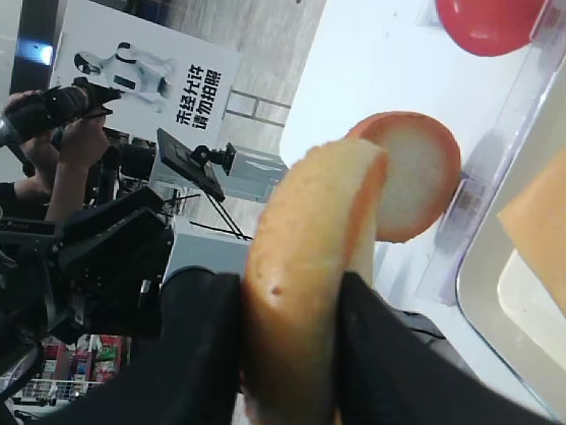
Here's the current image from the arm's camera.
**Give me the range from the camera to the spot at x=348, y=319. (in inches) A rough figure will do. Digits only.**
4

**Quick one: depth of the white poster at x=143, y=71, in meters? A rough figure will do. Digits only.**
3.00

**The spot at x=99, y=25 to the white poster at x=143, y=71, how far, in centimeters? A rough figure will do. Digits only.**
34

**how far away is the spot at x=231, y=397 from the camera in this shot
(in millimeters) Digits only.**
104

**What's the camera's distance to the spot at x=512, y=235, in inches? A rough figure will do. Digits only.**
9

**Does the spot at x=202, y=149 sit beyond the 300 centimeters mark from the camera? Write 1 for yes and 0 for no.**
0

